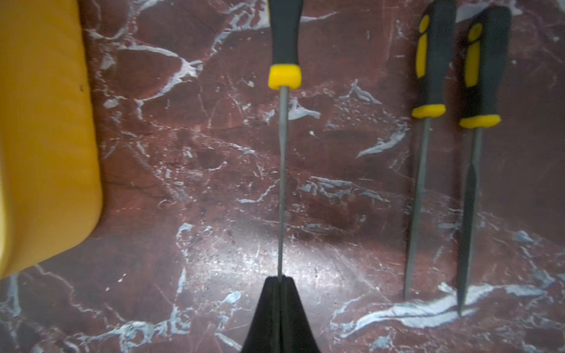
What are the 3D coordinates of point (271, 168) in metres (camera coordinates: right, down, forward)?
(-0.005, -0.004, 0.148)

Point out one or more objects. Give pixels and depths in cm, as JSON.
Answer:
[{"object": "counter", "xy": [198, 153], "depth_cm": 15.6}]

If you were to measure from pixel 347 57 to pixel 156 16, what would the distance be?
151 mm

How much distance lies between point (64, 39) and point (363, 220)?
0.25m

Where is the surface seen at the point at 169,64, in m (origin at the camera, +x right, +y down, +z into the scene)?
(-0.085, -0.080, 0.157)

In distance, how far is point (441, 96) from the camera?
11.6 centimetres

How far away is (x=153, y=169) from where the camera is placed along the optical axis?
162 mm

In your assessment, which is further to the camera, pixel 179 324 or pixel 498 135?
pixel 179 324

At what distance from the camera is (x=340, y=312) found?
144 millimetres

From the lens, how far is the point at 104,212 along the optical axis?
17.1cm

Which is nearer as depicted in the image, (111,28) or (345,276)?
(345,276)

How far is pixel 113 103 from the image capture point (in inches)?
6.53

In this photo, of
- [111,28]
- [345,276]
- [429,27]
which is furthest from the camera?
[111,28]

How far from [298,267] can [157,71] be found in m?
0.18

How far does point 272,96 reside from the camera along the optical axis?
146 millimetres

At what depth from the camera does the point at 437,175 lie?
131 mm

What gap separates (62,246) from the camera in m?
0.15

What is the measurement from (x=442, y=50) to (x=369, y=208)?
0.10 m
